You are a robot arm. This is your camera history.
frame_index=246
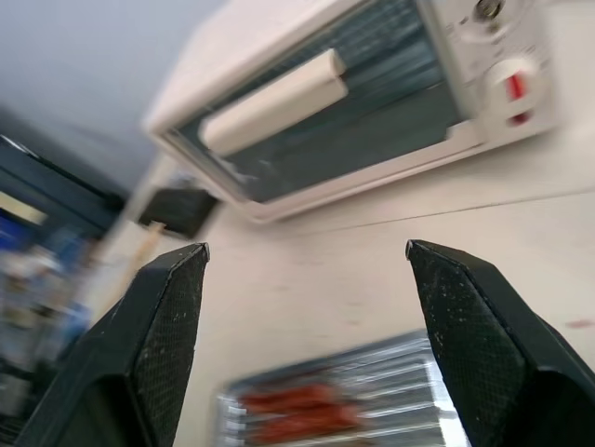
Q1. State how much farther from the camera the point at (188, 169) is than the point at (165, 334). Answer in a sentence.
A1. Measured from the camera, the point at (188, 169) sits behind the point at (165, 334) by 32.1cm.

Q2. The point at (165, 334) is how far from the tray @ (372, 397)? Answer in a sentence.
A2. The point at (165, 334) lies at a distance from the tray @ (372, 397) of about 24.9cm.

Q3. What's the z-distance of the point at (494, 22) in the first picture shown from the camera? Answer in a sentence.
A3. Looking through the camera, the point at (494, 22) in the first picture shown is about 23.0cm away.

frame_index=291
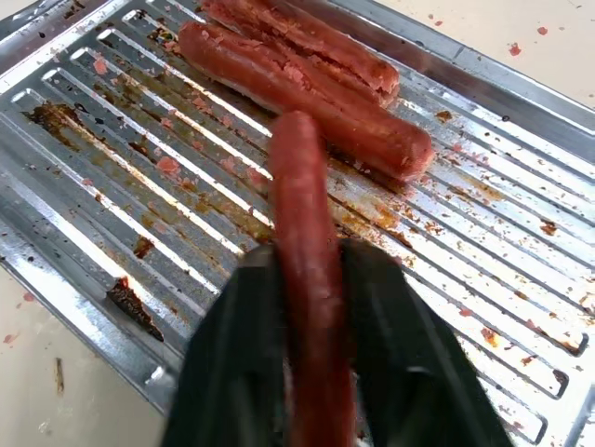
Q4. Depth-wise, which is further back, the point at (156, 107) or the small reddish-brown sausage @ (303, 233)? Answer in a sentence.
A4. Looking at the point at (156, 107) and the small reddish-brown sausage @ (303, 233), the one further back is the point at (156, 107).

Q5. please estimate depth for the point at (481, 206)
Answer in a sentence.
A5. Relative to the camera, the point at (481, 206) sits at a depth of 12.2cm.

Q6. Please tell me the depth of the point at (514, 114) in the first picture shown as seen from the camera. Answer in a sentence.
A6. In camera coordinates, the point at (514, 114) in the first picture shown has a depth of 27.4cm.

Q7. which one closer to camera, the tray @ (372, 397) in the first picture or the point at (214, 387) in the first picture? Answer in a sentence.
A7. Comparing how far the tray @ (372, 397) in the first picture and the point at (214, 387) in the first picture are from the camera, the nearer is the tray @ (372, 397) in the first picture.

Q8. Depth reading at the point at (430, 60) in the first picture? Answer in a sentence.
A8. The camera depth at the point at (430, 60) in the first picture is 26.5cm.

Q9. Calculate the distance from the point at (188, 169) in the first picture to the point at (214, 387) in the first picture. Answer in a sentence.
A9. Taking depth into account, the point at (188, 169) in the first picture and the point at (214, 387) in the first picture are 23.1cm apart.

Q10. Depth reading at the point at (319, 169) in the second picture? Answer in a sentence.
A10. Looking through the camera, the point at (319, 169) in the second picture is about 10.1cm away.

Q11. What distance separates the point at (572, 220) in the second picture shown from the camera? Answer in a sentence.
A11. The camera depth at the point at (572, 220) in the second picture shown is 11.9cm.

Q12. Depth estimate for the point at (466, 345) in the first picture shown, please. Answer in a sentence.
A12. The camera depth at the point at (466, 345) in the first picture shown is 7.2cm.

